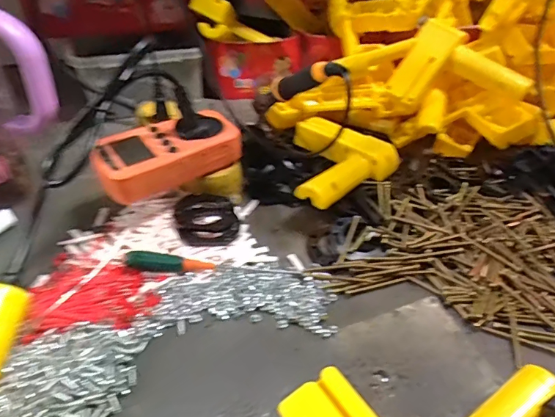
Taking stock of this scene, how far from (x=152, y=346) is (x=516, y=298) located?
0.30 m

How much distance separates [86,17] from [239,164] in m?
0.32

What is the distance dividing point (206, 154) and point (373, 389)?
251 millimetres

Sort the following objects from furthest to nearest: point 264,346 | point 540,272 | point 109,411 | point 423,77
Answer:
point 423,77 > point 540,272 > point 264,346 > point 109,411

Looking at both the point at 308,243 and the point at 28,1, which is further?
the point at 28,1

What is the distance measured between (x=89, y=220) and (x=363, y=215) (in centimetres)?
26.5

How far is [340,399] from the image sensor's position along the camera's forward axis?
254 mm

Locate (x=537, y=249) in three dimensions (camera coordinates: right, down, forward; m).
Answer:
(0.250, 0.039, 0.401)

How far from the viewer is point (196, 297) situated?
0.36 m

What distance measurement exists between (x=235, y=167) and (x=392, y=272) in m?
0.19

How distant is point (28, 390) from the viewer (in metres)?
0.29

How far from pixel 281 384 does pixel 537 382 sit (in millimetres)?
162

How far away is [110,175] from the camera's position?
0.38 metres

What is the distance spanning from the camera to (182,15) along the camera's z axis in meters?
0.62

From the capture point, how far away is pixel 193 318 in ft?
1.15

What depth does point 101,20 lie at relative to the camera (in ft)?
1.96

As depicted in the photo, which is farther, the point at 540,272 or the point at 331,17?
the point at 331,17

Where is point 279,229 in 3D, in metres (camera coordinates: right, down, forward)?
(0.003, 0.021, 0.430)

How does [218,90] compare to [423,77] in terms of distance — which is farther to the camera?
[218,90]

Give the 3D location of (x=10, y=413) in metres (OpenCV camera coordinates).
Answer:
(-0.166, 0.128, 0.286)

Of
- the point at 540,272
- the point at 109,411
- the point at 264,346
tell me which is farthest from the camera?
the point at 540,272

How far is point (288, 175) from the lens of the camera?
1.619 ft

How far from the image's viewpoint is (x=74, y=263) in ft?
1.28
